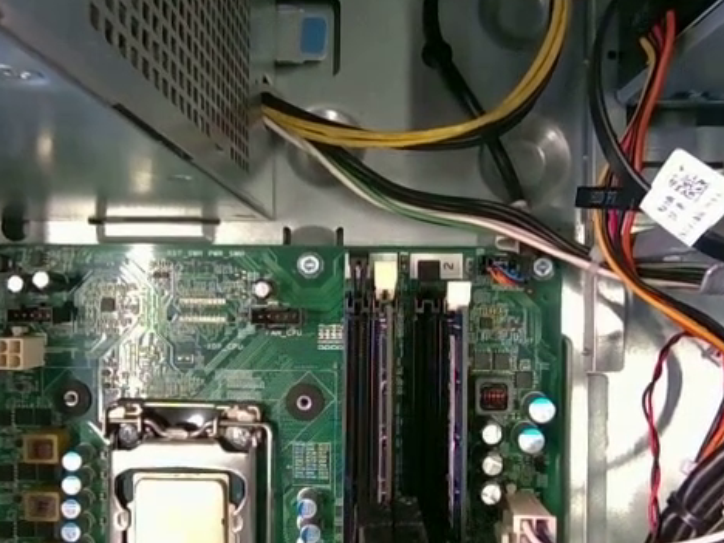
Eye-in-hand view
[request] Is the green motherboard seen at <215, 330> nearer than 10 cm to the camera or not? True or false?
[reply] False.
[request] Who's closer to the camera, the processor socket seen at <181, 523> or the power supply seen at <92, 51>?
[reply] The power supply.
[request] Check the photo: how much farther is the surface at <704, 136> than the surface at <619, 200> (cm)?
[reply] About 3.7 cm.
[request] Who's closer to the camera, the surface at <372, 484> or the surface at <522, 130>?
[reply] The surface at <372, 484>.
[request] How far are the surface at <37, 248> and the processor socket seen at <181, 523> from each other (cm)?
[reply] About 9.9 cm.
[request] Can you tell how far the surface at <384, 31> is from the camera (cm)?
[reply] About 20.5 cm.
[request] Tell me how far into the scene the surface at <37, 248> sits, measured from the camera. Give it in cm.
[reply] About 19.5 cm.
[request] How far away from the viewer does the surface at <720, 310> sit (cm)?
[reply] About 19.7 cm.
